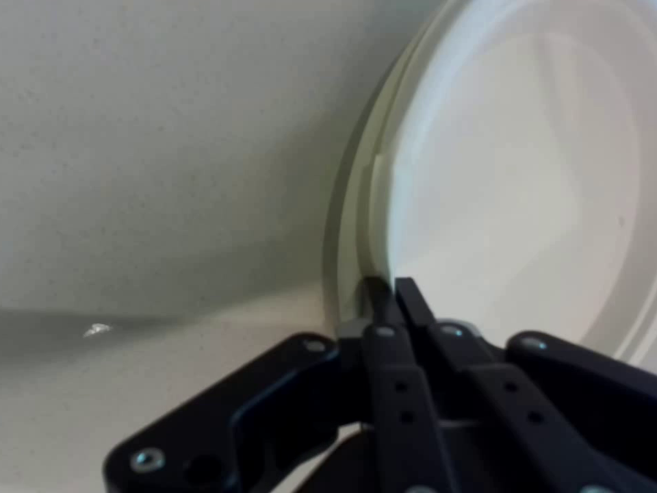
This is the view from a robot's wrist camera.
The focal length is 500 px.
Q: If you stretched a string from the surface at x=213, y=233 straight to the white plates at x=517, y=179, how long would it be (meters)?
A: 0.134 m
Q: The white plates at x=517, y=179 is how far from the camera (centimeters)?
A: 22.1 cm
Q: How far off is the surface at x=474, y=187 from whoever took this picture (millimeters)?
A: 210 mm
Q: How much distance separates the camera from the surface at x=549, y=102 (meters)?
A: 0.216 m
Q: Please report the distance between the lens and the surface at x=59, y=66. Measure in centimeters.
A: 13.2 cm
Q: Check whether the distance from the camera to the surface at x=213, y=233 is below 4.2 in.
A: no
